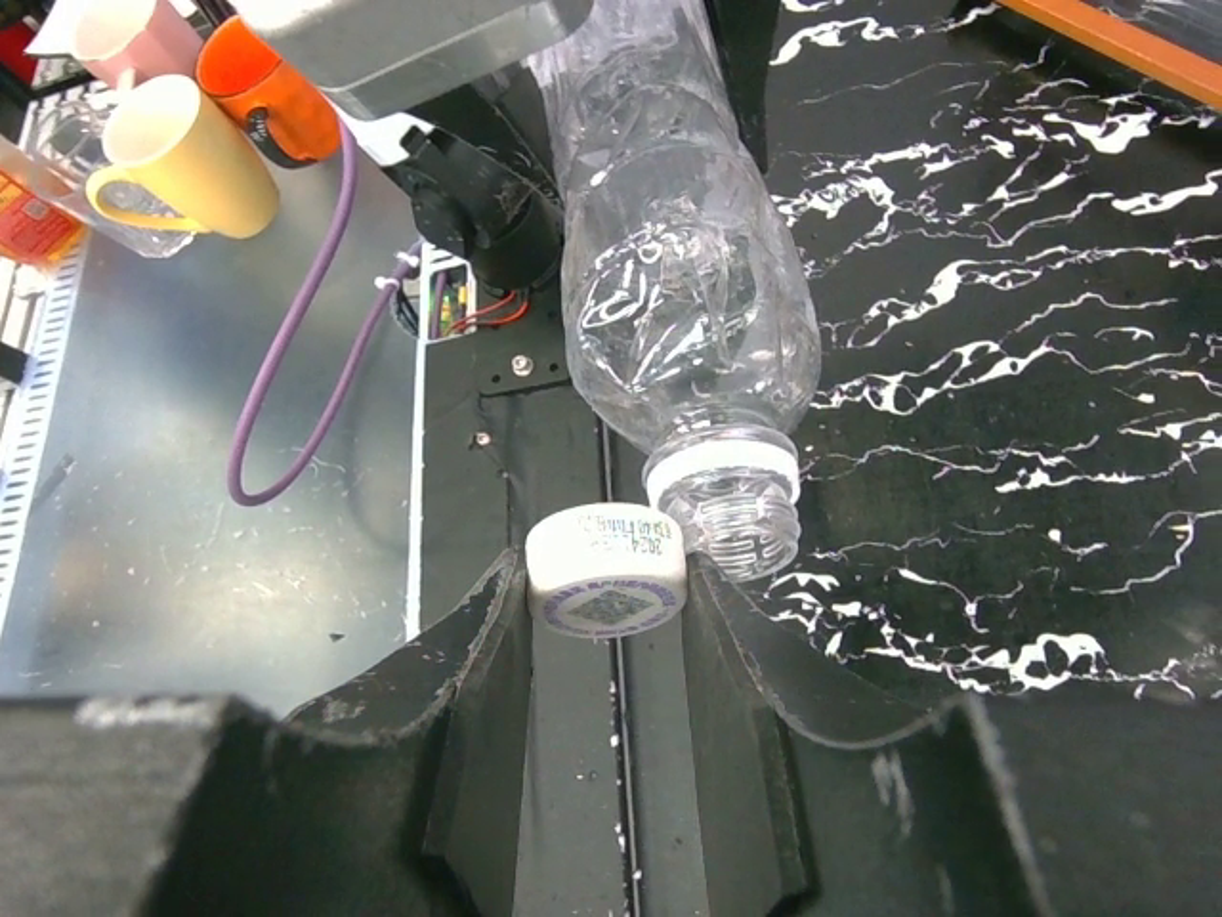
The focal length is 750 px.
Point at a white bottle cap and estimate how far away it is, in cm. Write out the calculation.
Location: (604, 562)
Endpoints: (529, 577), (685, 564)
Span in the image = sqrt((685 - 529)**2 + (577 - 564)**2) = 157 px
Actual span ~ 2.7 cm
Depth = focal length * actual span / span in the image = 750 * 2.7 / 157 = 12.9 cm
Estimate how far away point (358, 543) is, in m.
0.487
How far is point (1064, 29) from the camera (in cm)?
45.6
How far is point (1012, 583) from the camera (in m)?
0.380
